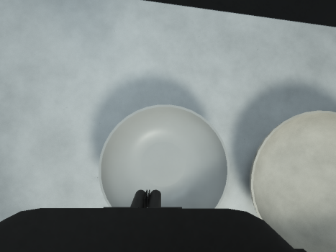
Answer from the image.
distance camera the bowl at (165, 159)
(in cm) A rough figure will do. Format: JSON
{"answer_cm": 31}
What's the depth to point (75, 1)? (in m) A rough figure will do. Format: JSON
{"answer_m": 0.31}
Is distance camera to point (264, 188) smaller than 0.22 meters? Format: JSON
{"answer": false}
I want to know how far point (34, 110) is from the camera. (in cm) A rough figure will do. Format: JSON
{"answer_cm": 30}
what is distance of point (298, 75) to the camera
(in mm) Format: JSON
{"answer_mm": 331}
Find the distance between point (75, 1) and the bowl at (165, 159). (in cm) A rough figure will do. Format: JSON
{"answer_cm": 28}
